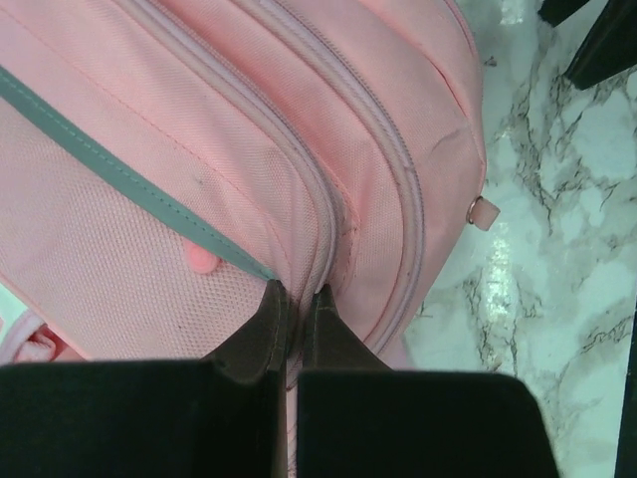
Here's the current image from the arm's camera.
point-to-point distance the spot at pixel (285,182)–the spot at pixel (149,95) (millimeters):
61
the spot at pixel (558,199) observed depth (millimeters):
271
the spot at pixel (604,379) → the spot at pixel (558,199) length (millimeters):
138
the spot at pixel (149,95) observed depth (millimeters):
143
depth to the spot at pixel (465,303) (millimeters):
292
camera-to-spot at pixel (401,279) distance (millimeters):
157
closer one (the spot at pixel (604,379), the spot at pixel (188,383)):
spot at pixel (188,383)
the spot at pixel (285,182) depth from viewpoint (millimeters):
137
